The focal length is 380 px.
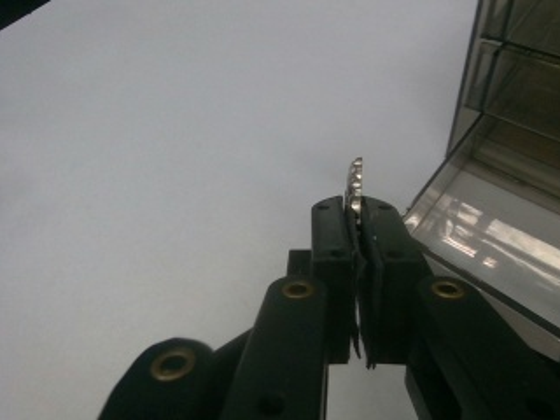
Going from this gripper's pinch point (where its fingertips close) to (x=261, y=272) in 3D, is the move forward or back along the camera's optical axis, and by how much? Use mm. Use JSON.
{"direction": "forward", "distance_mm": 69}

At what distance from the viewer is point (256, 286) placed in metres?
0.18

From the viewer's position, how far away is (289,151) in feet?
0.71

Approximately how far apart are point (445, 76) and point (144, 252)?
19.6 centimetres

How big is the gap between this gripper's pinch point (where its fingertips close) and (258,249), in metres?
0.08

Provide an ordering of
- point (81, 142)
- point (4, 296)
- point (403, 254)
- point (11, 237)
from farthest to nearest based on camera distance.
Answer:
point (81, 142)
point (11, 237)
point (4, 296)
point (403, 254)

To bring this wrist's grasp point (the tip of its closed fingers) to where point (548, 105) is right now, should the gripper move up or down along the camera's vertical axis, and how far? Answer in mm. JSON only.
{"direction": "up", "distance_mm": 44}

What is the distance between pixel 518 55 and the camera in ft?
0.40

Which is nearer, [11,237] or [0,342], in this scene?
[0,342]

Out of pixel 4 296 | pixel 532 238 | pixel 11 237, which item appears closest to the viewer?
pixel 532 238

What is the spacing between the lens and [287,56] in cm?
25.9

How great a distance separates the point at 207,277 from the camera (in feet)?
0.61

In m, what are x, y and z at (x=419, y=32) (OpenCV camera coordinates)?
(0.092, -0.117, 0.242)

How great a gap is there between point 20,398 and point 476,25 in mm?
239

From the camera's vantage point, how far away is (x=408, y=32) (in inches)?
9.63

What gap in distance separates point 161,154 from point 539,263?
0.681 feet

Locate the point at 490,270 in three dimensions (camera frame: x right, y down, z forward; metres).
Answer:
(0.090, 0.026, 0.154)

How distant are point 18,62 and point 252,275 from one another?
0.30 m

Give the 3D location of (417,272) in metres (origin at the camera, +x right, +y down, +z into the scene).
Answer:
(0.028, 0.012, 0.074)

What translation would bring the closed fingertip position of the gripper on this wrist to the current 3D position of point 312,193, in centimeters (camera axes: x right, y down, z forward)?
(-0.1, -1.5, 8.6)

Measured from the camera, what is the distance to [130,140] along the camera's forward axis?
250 mm

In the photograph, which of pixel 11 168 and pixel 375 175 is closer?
pixel 375 175

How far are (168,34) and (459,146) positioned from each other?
0.814 feet

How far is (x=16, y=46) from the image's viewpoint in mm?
351

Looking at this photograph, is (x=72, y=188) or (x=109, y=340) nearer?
(x=109, y=340)

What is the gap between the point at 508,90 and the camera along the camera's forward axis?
0.13 meters

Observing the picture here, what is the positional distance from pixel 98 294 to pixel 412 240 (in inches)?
6.60
